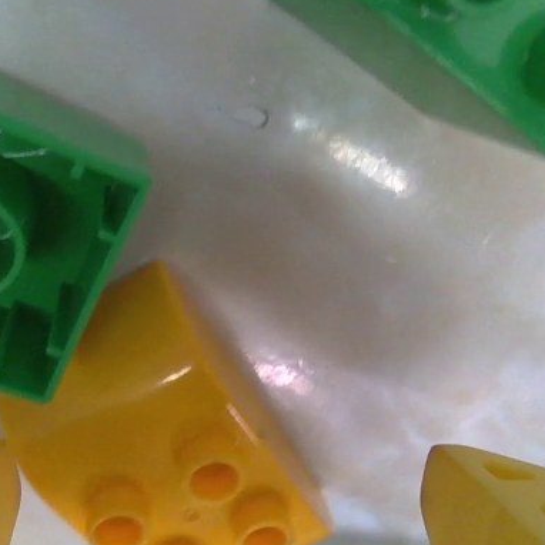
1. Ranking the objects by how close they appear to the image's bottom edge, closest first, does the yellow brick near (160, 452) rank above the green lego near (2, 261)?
yes
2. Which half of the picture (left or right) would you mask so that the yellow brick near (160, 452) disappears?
left
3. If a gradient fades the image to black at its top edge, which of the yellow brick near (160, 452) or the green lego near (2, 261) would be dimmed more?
the green lego
